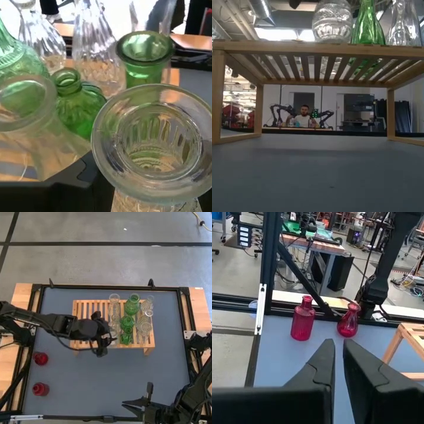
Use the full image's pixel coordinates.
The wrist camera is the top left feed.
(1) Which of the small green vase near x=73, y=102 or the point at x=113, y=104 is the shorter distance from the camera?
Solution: point at x=113, y=104
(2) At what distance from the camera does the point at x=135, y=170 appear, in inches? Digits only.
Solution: 2.7
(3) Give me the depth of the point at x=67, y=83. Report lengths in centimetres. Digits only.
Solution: 18.2
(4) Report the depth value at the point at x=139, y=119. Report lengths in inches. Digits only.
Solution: 3.2
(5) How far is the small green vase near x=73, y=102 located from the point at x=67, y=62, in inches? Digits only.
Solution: 5.7
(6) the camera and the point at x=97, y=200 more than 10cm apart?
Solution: no
